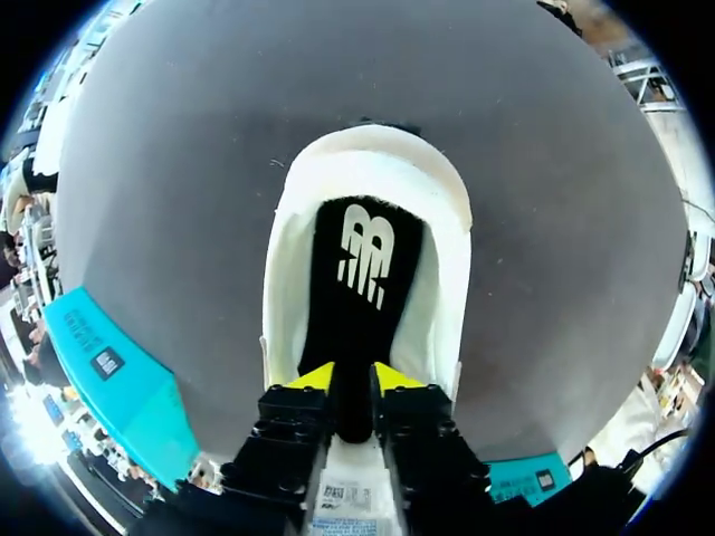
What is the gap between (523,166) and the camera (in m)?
0.138

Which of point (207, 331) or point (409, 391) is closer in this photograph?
point (409, 391)

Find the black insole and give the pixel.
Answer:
[363, 269]

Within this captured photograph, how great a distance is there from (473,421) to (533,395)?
0.086 metres

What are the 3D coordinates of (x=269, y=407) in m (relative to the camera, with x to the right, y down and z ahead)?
(-0.034, 0.052, 0.078)

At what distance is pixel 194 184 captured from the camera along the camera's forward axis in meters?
0.167

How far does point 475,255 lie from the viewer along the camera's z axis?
164mm

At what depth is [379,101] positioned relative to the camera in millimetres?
137

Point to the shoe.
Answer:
[293, 280]

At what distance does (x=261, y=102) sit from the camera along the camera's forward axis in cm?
14.2

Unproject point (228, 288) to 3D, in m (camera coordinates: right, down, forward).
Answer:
(-0.115, 0.014, 0.192)

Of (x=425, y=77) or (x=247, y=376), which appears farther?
(x=247, y=376)

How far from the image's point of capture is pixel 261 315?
20.0cm

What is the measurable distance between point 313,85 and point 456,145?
0.384 ft

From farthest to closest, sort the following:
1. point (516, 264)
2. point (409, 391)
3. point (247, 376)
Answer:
point (247, 376) → point (516, 264) → point (409, 391)

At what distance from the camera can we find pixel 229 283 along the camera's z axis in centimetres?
19.1

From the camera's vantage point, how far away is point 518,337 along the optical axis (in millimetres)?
181

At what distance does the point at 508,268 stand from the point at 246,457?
204 millimetres

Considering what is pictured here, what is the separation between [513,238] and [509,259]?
18 mm
